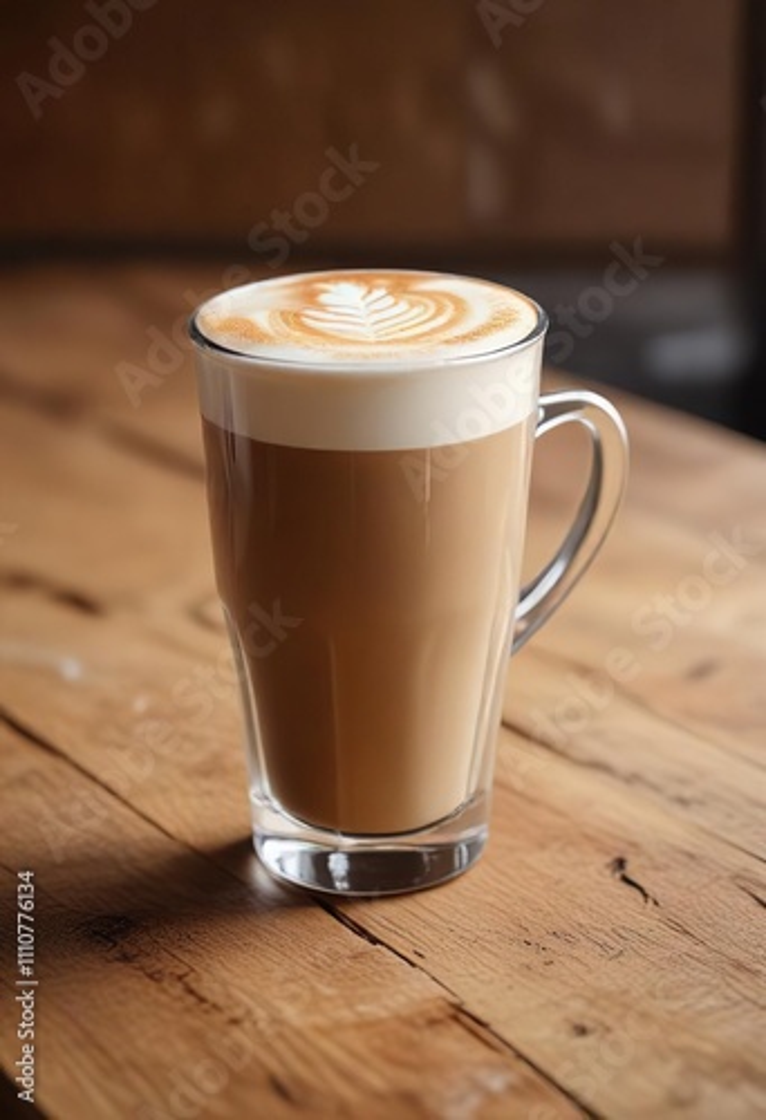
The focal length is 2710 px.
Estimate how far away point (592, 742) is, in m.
0.732
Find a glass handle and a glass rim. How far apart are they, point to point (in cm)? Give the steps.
Glass handle: at (587, 509), depth ≈ 69.7 cm
Glass rim: at (361, 359), depth ≈ 61.9 cm
Difference across the image ≈ 6.6 cm
Depth difference = 69.7 - 61.9 = 7.8 cm
Total distance = √(difference across the image² + depth difference²) = √(6.6² + 7.8²) = 10.2 cm
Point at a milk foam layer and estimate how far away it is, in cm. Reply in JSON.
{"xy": [370, 361], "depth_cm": 61.7}
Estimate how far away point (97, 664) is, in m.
0.779
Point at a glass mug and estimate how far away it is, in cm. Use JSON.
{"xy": [379, 563], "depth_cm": 63.4}
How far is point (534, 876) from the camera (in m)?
0.668
